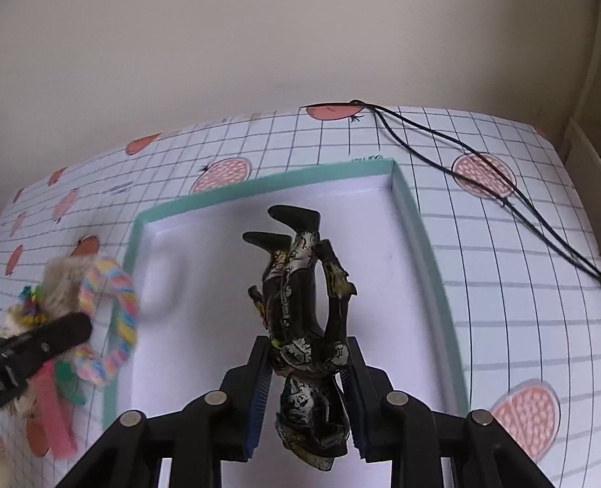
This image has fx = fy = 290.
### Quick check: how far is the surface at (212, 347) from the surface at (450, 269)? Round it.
18 cm

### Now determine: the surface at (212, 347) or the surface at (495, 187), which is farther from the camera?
the surface at (495, 187)

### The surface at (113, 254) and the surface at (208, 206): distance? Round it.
13 cm

